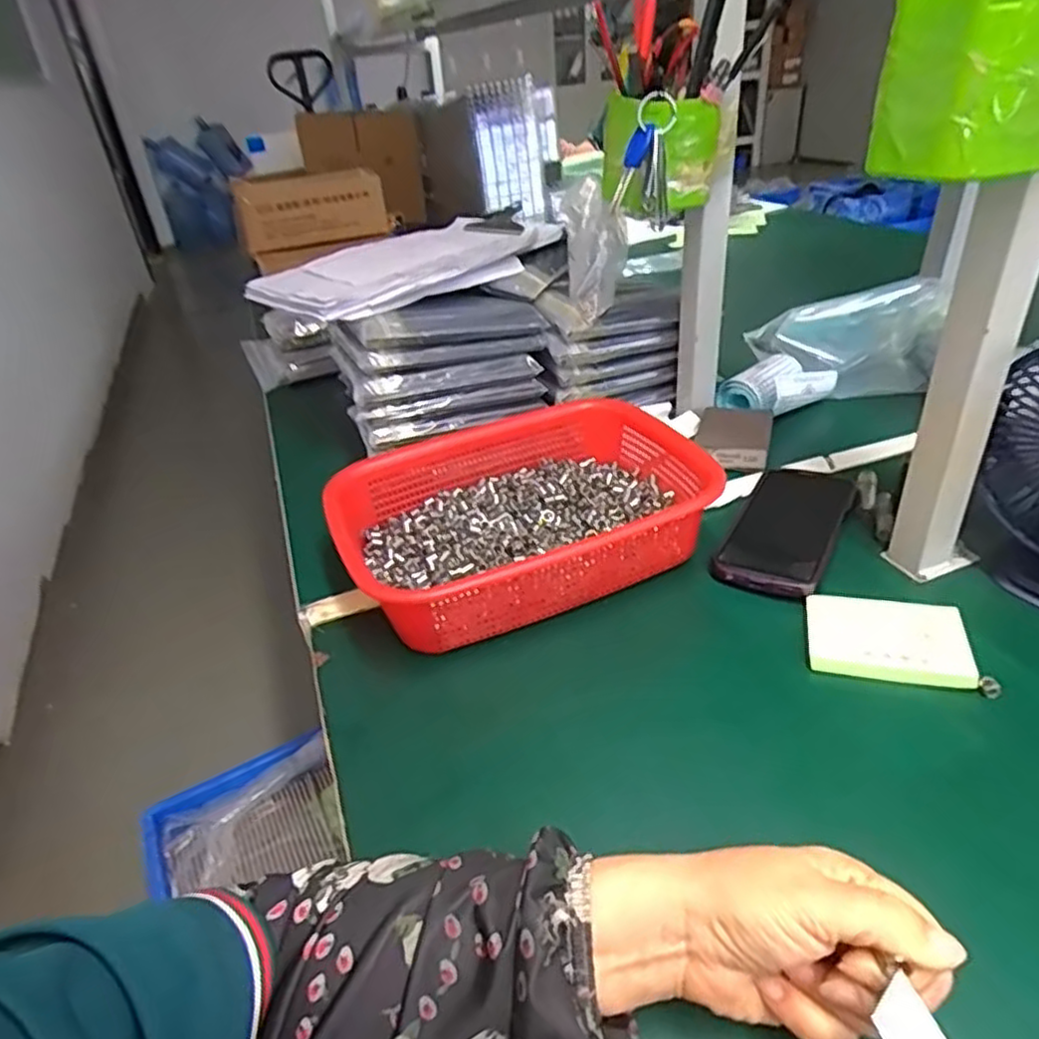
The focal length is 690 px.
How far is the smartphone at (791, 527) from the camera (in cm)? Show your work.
Edge pixels: (806, 472), (756, 592)
Actual span across the view ≈ 10.7 cm
Span in the image = √((806 - 756)² + (592 - 472)²) = 130 px
Depth = focal length × actual span / span in the image = 690 × 10.7 / 130 = 56.8 cm
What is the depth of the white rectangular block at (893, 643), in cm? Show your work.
Edge pixels: (806, 634), (971, 649)
Actual span across the view ≈ 10.9 cm
Span in the image = √((971 - 806)² + (649 - 634)²) = 166 px
Depth = focal length × actual span / span in the image = 690 × 10.9 / 166 = 45.3 cm
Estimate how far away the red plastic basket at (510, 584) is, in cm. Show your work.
Edge pixels: (347, 574), (710, 455)
Actual span across the view ≈ 31.0 cm
Span in the image = √((710 - 347)² + (574 - 455)²) = 382 px
Depth = focal length × actual span / span in the image = 690 × 31.0 / 382 = 56.0 cm
